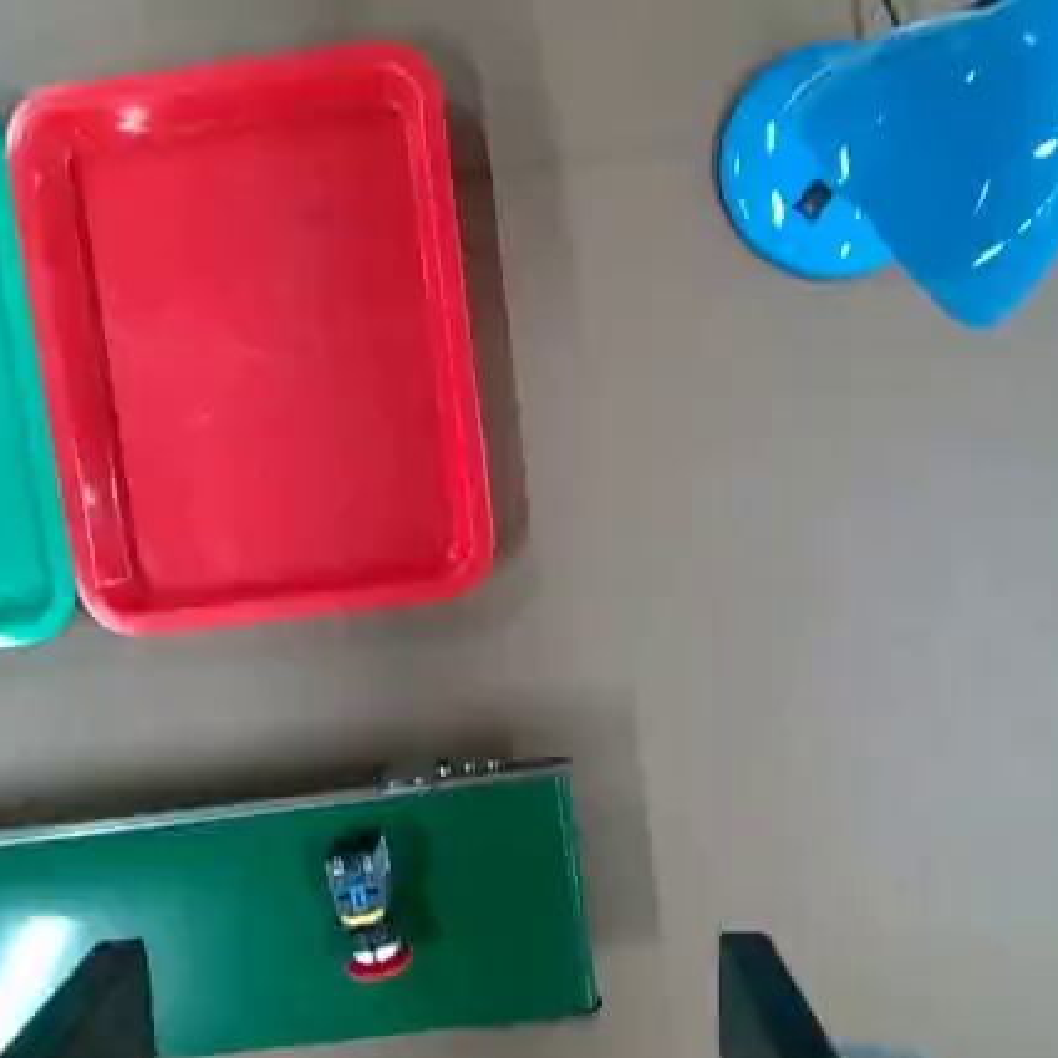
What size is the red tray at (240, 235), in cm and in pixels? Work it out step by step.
True span ≈ 32.7 cm
Edges: (217, 66), (290, 614)
Apparent span = √((290 - 217)² + (614 - 66)²) = 553 px
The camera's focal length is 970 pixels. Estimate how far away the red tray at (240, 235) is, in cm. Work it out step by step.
Distance from the camera = focal length × true span / apparent span = 970 × 32.7 / 553 = 57.4 cm
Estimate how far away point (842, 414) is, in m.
0.609
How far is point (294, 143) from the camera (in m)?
0.594
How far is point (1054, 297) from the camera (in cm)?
59.9
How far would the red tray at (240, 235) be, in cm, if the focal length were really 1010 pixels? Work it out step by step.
Distance from the camera = focal length × true span / apparent span = 1010 × 32.7 / 553 = 59.7 cm
